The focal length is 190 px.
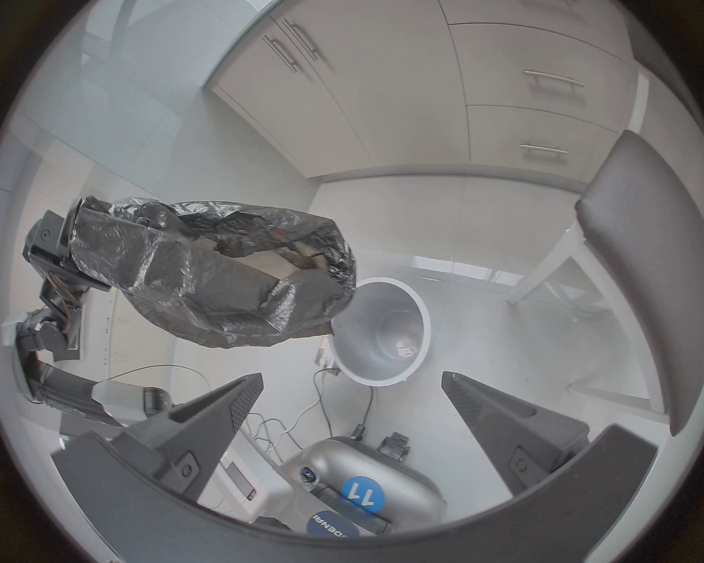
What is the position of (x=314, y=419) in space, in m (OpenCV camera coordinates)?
(-0.145, 0.545, 0.644)

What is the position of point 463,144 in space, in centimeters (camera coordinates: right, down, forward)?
(35.8, -43.5, 46.6)

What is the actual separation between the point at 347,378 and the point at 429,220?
2.146ft

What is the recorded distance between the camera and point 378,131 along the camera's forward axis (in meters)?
0.538

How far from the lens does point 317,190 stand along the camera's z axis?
1.030m

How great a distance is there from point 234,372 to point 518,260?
4.692 ft

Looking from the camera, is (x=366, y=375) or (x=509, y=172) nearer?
(x=366, y=375)

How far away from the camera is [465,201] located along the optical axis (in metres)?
0.612

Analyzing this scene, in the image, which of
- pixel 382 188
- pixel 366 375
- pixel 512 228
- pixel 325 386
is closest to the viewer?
pixel 366 375

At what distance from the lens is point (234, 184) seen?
2.125 feet

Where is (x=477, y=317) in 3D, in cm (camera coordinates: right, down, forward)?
(37.9, 10.7, 50.0)

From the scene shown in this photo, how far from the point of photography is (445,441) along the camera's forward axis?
0.426 meters

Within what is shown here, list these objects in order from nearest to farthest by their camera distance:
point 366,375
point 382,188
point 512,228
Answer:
1. point 366,375
2. point 512,228
3. point 382,188

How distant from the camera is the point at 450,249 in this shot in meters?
0.596

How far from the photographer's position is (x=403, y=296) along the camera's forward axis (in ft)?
1.489

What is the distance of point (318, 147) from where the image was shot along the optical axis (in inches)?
27.36

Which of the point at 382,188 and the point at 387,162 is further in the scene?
the point at 382,188

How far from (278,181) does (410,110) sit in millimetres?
653

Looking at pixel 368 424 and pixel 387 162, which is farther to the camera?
pixel 387 162

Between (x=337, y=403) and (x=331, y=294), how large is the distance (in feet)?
1.935

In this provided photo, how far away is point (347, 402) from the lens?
60.7 centimetres

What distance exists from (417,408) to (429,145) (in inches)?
33.50

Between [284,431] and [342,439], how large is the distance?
1.515 feet
